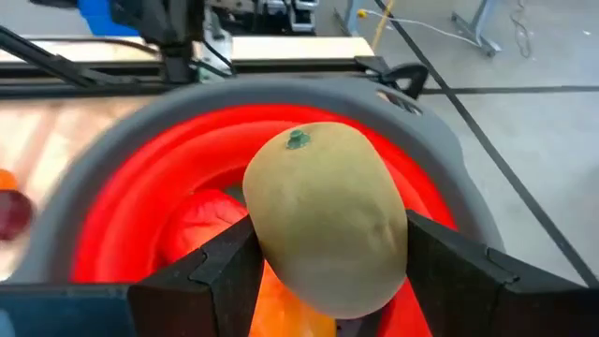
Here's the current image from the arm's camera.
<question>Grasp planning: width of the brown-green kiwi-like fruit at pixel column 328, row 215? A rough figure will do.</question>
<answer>0.04 meters</answer>
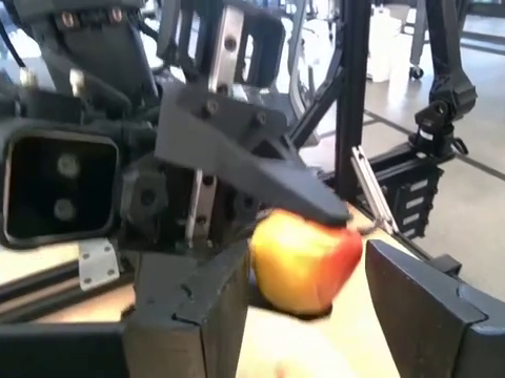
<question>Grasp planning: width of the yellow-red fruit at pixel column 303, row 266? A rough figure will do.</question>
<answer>0.03 meters</answer>
